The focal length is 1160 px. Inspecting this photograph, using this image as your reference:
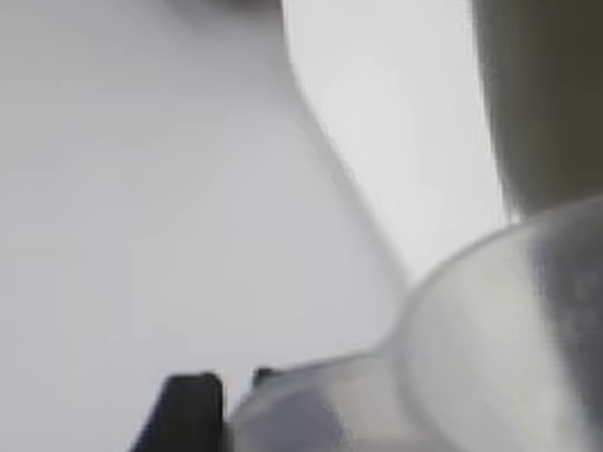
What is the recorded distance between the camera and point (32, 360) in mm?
391

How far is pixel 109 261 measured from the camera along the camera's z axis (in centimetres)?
42.1

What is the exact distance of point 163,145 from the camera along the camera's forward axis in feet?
1.507

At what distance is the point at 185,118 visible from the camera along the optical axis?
1.537 ft

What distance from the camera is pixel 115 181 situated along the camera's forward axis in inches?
17.57

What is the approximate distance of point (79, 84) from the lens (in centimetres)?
48.1

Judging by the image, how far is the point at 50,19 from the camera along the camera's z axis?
50.8 cm

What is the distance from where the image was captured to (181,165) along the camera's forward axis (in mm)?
452

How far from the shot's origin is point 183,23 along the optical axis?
0.507 m
